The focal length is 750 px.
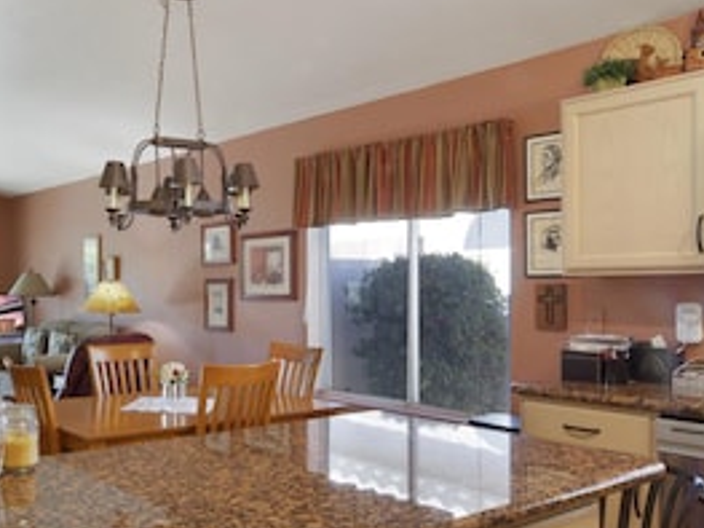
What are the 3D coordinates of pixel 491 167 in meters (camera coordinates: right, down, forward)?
(0.64, -0.47, 3.96)

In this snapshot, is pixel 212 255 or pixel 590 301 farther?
pixel 212 255

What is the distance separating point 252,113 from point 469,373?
7.19ft

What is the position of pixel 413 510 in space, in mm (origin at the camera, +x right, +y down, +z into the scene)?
(92, 416, 1301)

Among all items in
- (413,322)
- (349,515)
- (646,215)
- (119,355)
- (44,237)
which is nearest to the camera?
(349,515)

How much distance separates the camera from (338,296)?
4.96 meters

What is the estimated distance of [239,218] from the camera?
316 centimetres

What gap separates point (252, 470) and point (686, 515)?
1.04 meters

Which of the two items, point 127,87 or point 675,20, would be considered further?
point 127,87

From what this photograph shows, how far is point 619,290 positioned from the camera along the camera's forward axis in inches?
141

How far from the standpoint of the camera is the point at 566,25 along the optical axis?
3.59m

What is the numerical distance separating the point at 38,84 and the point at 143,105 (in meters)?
0.74

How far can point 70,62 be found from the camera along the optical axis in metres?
4.47

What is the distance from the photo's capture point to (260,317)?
531 cm

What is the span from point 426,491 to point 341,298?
11.6ft

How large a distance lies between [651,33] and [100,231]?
5440 mm

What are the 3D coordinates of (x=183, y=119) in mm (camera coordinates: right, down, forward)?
(-1232, -1034, 5301)

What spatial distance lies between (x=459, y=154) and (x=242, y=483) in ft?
9.55

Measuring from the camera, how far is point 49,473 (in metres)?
1.47

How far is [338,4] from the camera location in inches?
141

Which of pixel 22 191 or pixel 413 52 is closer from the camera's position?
pixel 413 52

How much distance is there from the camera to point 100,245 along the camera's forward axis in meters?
7.25

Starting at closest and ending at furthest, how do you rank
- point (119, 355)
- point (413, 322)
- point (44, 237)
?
1. point (119, 355)
2. point (413, 322)
3. point (44, 237)
